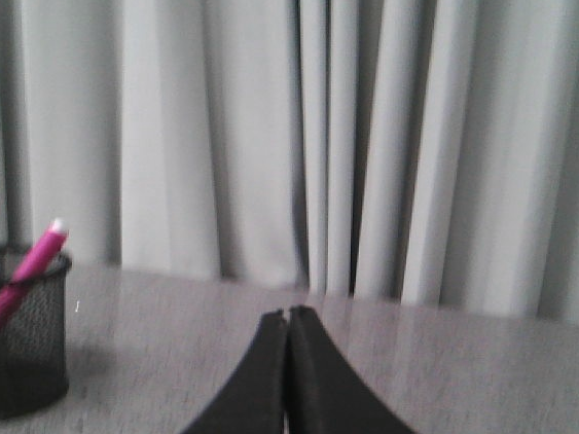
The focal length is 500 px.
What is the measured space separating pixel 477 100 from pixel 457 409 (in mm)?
365

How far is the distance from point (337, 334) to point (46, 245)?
285mm

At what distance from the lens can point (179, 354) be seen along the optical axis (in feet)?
1.450

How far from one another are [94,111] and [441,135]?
0.430m

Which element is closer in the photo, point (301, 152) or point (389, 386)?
point (389, 386)

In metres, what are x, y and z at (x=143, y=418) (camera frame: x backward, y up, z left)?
(-0.346, -0.136, 0.099)

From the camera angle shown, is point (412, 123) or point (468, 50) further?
point (412, 123)

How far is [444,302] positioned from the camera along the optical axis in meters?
0.654

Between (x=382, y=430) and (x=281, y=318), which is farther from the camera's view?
(x=281, y=318)

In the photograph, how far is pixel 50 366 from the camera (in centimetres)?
34.4

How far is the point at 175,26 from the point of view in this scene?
0.583 meters

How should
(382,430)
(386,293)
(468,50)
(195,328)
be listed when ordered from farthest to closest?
(386,293) > (468,50) > (195,328) > (382,430)

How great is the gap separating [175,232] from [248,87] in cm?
20.2

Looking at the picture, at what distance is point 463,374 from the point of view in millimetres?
449

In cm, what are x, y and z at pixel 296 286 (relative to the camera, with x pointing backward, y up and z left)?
(-66.4, -9.1, -1.0)

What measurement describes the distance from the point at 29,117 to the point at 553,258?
0.669 metres

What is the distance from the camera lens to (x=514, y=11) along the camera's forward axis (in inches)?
22.31

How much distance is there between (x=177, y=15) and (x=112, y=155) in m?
0.200

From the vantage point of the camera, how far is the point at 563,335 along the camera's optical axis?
555 millimetres

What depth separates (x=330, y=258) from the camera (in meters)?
0.632

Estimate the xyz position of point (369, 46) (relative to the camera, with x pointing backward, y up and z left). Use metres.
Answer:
(-0.595, 0.201, -0.095)

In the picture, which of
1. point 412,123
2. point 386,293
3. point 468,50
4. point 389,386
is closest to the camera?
point 389,386

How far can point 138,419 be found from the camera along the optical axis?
344mm
